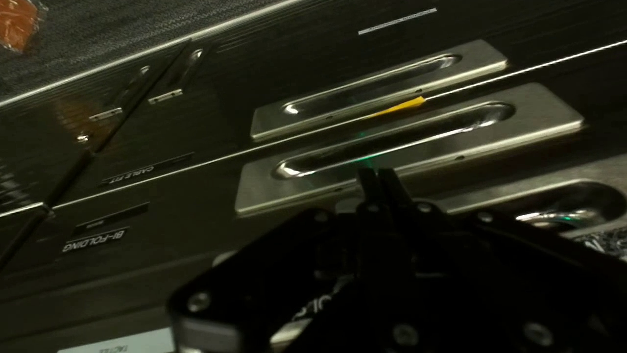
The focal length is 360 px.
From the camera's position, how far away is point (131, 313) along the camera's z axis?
189mm

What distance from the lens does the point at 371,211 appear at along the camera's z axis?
4.98 inches

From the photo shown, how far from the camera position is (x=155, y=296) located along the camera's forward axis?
0.633ft

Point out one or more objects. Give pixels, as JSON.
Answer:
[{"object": "black cabinet", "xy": [186, 220]}, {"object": "long metal handle", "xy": [407, 142]}]

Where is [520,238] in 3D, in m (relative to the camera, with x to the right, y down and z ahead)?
(0.064, 0.019, 0.111)

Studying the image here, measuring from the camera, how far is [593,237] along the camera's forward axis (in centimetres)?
14.5

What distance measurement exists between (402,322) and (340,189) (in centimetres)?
14.7

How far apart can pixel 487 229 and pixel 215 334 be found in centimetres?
8.9

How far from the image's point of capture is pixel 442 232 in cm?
11.2

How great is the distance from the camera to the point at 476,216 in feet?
0.405

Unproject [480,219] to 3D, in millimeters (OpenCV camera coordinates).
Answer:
(56, 14, 121)

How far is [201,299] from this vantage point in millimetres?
83

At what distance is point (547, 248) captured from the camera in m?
0.105
